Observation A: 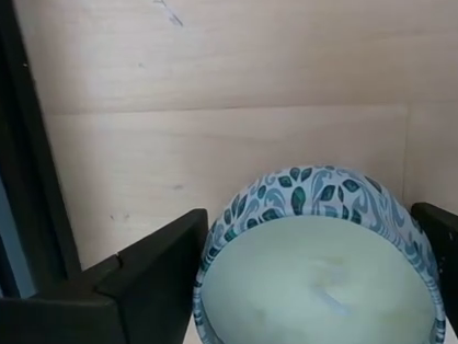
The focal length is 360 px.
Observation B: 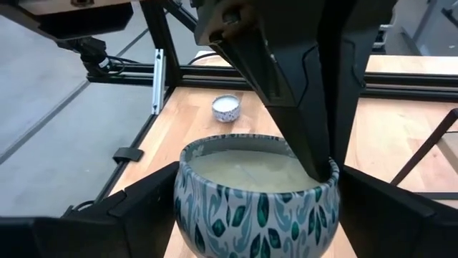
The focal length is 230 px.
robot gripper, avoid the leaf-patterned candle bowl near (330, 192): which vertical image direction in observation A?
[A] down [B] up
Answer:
A
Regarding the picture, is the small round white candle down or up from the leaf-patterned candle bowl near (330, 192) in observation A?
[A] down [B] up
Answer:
A
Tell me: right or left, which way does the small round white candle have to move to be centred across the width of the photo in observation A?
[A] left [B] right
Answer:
A
